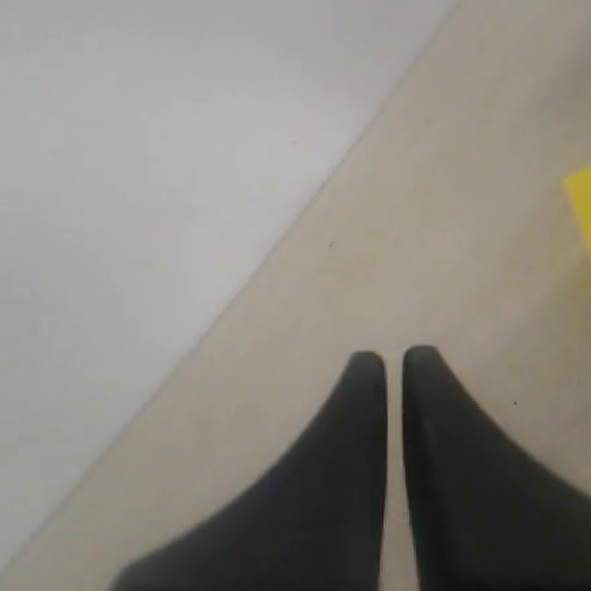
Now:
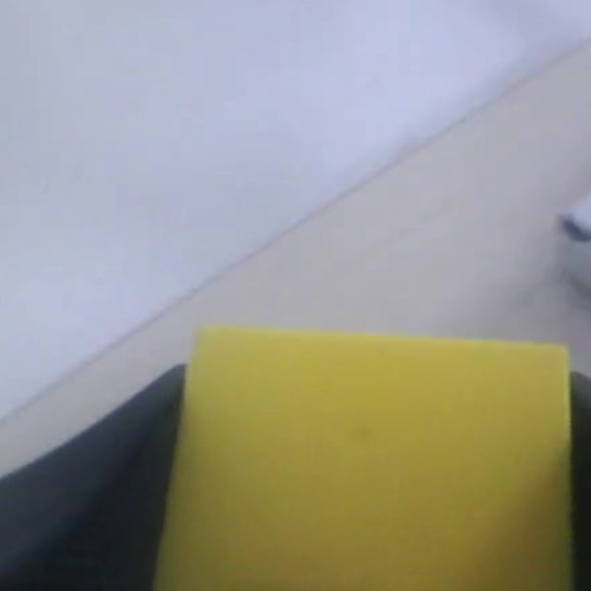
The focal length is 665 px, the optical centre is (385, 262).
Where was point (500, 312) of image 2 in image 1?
out of view
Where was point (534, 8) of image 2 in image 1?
out of view
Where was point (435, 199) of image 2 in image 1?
[572, 11]
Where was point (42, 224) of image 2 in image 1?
[280, 96]
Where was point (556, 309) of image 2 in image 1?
out of view
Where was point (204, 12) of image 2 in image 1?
out of view
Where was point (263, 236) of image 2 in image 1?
[434, 85]
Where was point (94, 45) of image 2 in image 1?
out of view
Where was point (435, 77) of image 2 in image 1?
out of view
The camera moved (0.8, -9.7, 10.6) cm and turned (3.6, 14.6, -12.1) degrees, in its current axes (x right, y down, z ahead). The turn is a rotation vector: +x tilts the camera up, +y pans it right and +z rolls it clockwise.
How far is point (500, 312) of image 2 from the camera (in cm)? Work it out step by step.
In image 1: out of view, so can't triangulate
Estimated depth ~ 37.7 cm
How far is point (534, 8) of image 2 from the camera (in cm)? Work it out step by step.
In image 1: out of view, so can't triangulate
Estimated depth ~ 46.9 cm
